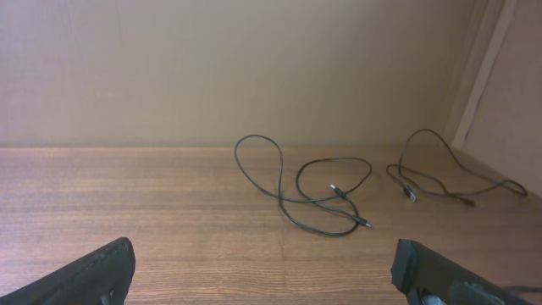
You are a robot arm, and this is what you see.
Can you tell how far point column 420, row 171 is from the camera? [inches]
approx. 21.9 in
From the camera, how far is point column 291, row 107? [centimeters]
approx. 61.8 cm
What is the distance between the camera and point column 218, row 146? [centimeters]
approx. 64.3 cm
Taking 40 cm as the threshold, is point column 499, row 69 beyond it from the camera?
yes
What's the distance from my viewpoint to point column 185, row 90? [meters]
approx. 0.584 m
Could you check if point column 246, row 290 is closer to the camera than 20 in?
yes
